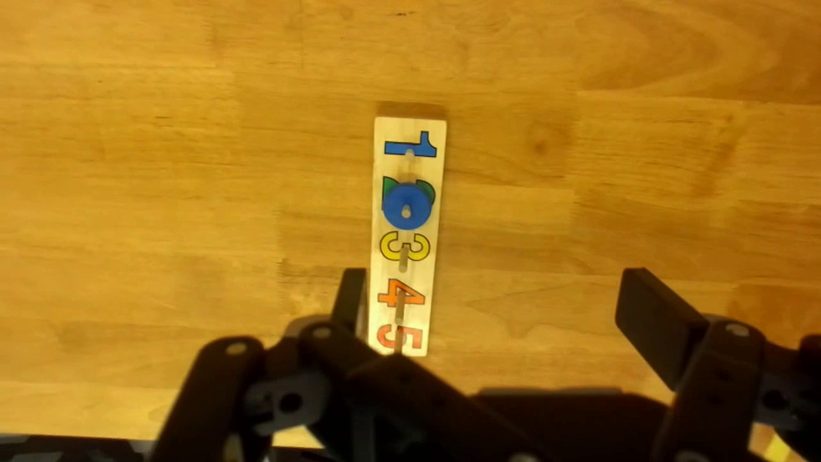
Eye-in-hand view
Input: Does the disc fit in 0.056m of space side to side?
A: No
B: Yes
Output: B
